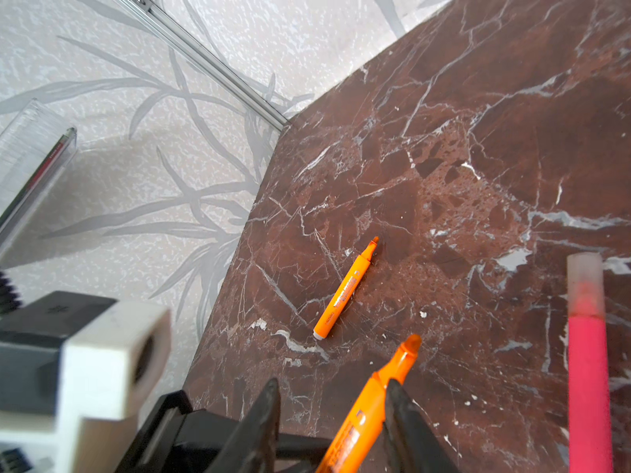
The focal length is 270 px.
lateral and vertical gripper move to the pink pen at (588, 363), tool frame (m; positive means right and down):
0.137, 0.029
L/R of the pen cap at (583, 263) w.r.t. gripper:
right
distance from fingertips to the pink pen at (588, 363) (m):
0.144
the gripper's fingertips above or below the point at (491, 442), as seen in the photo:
above
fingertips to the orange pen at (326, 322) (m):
0.197
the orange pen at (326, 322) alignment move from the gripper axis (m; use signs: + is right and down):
0.001, 0.118
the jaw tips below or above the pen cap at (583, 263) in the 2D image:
below
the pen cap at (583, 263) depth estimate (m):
0.155
